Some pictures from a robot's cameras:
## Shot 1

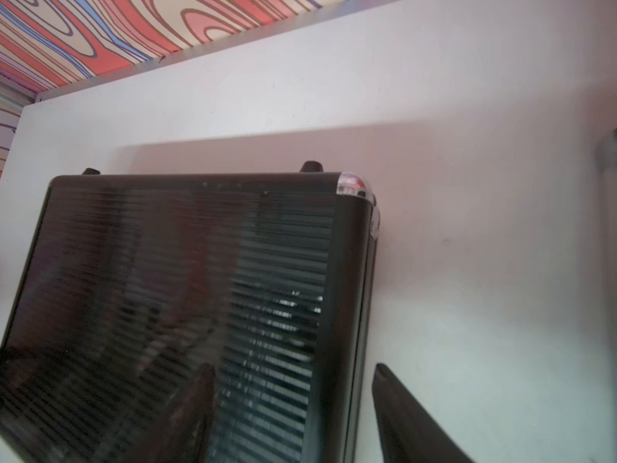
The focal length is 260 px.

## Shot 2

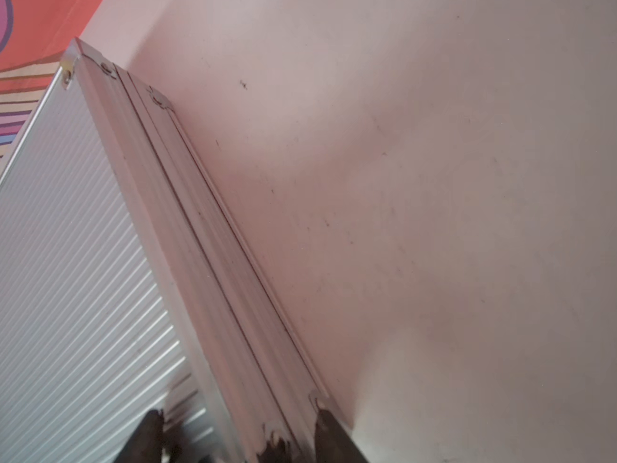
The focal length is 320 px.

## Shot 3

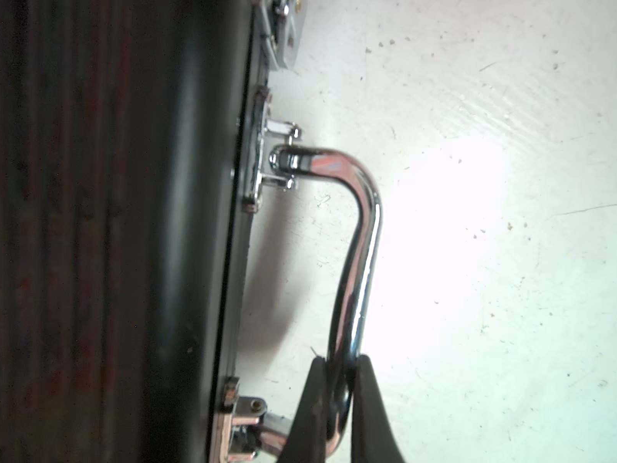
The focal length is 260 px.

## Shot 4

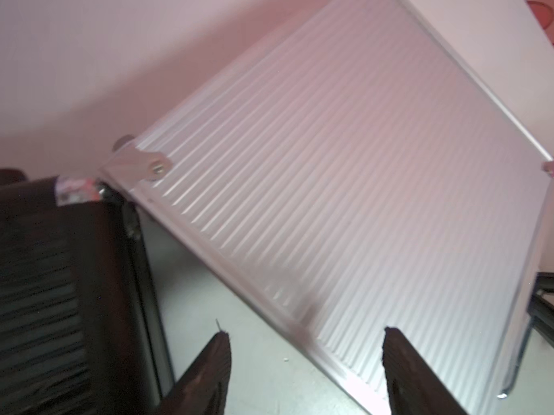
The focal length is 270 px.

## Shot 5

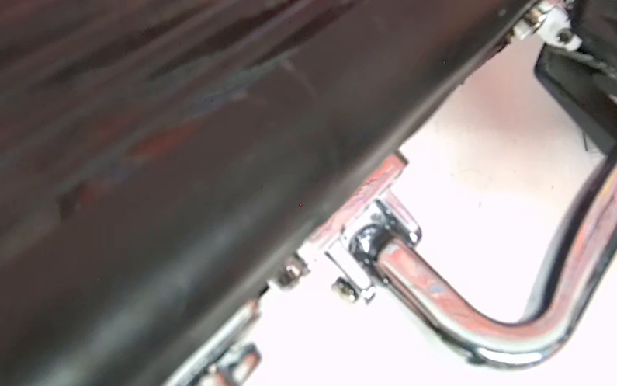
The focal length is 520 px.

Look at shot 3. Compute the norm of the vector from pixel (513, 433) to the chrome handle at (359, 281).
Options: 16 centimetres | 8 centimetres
16 centimetres
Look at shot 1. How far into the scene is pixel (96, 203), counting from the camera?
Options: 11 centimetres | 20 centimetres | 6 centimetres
20 centimetres
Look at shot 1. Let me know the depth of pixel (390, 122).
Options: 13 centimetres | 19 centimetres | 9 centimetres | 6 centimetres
19 centimetres
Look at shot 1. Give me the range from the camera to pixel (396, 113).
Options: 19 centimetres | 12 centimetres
19 centimetres
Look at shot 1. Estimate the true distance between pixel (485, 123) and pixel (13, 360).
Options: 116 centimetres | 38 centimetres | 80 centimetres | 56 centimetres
38 centimetres
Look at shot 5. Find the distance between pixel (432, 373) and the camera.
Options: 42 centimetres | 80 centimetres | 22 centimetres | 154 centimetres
22 centimetres
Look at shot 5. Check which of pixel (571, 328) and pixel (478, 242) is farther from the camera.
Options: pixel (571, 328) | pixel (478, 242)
pixel (478, 242)
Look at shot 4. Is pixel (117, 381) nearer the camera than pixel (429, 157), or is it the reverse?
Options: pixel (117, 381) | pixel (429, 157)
pixel (117, 381)
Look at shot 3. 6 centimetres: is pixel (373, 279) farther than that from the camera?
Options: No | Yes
Yes
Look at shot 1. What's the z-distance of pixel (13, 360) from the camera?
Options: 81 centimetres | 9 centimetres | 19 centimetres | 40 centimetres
19 centimetres
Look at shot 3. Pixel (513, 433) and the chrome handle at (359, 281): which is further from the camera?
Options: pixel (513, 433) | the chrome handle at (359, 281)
pixel (513, 433)
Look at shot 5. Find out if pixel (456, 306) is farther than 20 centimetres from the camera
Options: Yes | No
No
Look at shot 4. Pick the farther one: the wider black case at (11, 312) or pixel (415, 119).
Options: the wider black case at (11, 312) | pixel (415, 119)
pixel (415, 119)
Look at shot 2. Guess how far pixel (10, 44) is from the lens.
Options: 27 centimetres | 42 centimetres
27 centimetres
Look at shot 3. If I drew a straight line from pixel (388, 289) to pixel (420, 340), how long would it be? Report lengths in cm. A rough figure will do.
3 centimetres.
